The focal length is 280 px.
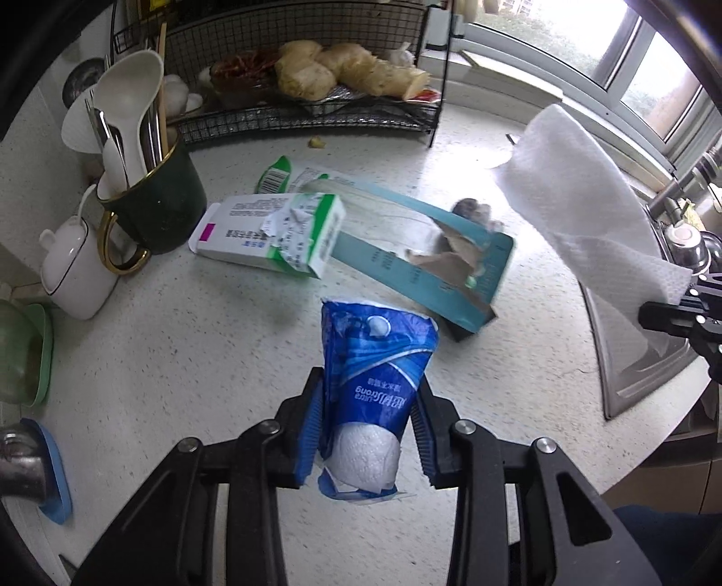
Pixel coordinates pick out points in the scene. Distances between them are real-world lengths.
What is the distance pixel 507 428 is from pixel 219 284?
267 millimetres

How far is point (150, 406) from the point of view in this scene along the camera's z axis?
16.9 cm

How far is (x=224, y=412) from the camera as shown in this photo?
0.176 metres

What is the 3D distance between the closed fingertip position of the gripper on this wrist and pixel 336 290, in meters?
0.099

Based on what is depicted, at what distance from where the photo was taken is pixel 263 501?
0.048 metres

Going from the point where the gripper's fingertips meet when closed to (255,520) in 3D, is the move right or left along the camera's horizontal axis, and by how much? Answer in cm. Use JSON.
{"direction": "left", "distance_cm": 2.3}

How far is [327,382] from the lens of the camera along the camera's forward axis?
0.104m

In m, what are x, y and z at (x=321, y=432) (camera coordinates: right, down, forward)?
(-0.016, 0.051, 0.098)

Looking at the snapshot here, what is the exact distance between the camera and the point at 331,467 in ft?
0.292

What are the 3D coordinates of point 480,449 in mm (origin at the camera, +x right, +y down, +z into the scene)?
(34, 42, 65)

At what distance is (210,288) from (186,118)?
0.720 ft

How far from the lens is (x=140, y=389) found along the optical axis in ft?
0.566

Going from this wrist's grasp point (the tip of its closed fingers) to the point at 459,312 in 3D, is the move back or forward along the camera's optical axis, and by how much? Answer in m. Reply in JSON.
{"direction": "forward", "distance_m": 0.054}

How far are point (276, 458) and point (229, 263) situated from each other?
19.3cm

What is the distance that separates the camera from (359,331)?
0.328 feet

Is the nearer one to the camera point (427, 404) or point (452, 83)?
point (427, 404)

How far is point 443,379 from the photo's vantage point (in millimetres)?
197

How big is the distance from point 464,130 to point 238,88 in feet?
1.007

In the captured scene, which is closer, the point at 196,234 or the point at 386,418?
the point at 386,418

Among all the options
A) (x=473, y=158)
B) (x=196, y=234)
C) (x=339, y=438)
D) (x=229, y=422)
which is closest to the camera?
(x=339, y=438)

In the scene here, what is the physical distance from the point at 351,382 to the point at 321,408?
0.058 ft

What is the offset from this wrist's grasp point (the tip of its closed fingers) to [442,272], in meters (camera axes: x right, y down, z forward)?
(0.059, -0.055, 0.064)

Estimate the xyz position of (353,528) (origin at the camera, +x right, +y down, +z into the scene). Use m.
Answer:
(-0.006, 0.165, 0.150)

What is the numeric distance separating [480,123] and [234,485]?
48.7 cm

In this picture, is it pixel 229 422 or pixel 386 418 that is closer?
pixel 386 418

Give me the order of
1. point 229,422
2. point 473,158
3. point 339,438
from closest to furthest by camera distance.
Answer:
point 339,438 < point 229,422 < point 473,158

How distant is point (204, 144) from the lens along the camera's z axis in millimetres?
280
